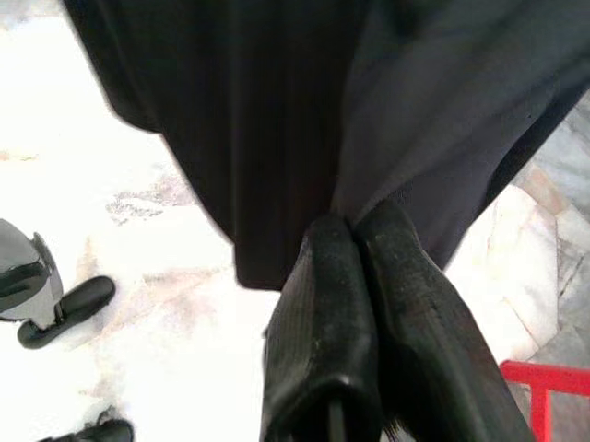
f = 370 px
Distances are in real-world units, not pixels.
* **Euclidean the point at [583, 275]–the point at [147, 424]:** 127.5cm
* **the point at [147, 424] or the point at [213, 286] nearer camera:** The point at [147, 424]
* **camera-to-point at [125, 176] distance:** 89.0cm
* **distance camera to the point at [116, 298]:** 78.6cm
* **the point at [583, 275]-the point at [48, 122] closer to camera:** The point at [48, 122]
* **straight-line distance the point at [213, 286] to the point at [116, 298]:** 20.2cm
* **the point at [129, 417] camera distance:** 71.5cm
